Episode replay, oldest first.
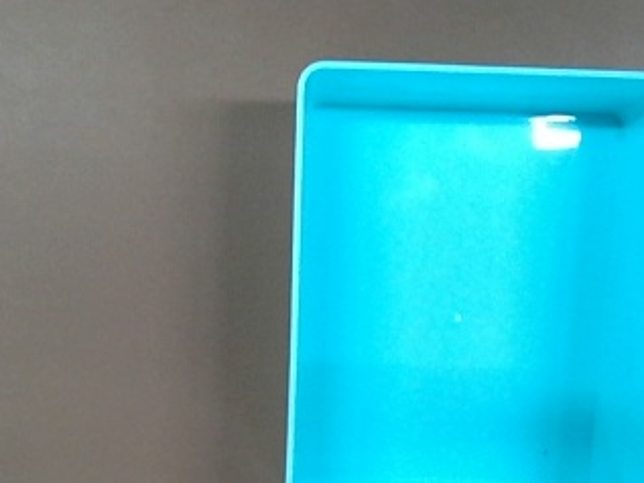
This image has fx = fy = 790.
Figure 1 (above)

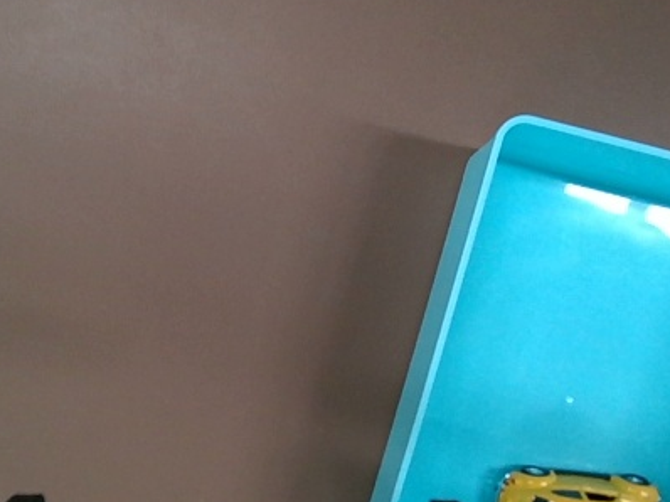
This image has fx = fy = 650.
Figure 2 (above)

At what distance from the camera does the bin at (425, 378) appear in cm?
About 35.4 cm
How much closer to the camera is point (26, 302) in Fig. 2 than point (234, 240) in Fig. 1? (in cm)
11.7 cm
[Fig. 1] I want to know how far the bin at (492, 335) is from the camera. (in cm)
About 56.0 cm
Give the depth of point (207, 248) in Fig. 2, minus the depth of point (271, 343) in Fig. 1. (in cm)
-12.3 cm
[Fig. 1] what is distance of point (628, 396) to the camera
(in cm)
About 51.6 cm
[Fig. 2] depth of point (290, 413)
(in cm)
About 44.0 cm
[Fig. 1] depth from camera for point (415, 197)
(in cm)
About 55.2 cm
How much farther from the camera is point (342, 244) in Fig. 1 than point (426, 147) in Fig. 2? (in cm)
12.6 cm
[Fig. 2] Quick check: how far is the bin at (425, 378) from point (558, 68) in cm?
About 21.5 cm
